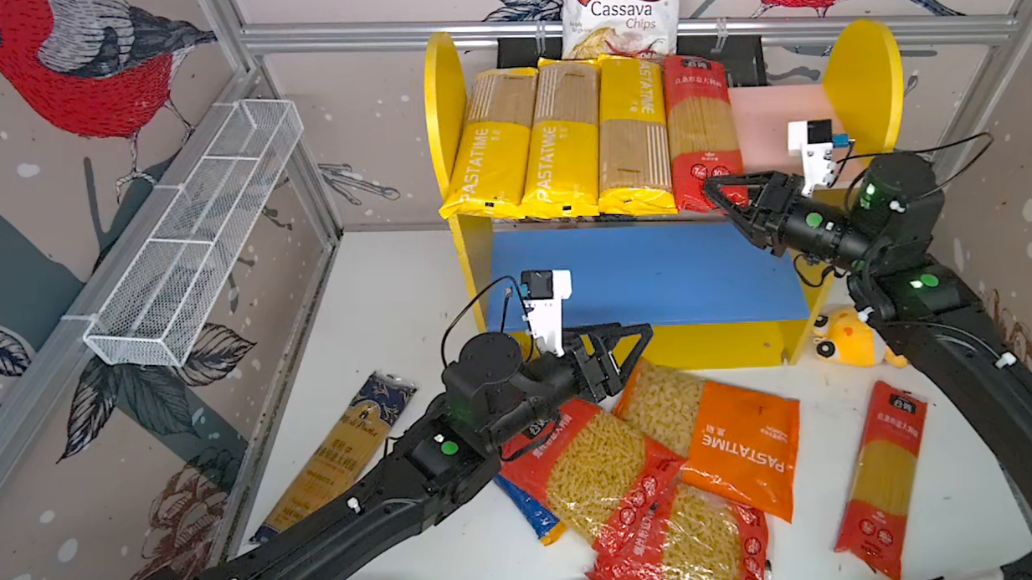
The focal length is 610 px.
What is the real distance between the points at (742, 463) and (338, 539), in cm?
58.9
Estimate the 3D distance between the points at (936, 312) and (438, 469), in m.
0.463
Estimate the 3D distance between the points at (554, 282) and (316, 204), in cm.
77.1
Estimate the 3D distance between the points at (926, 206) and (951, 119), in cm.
69.3
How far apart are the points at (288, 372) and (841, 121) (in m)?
0.984
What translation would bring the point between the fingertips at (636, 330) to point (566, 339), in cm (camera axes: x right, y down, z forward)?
-7.8, 0.5, -5.3
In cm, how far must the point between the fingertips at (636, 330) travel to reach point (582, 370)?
11.0
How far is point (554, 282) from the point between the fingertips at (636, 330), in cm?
11.9
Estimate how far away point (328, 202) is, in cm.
123.1
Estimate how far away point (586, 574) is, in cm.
79.5
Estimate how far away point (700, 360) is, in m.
1.023
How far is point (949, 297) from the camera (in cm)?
54.5
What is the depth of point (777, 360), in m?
1.028
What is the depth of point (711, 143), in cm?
72.3
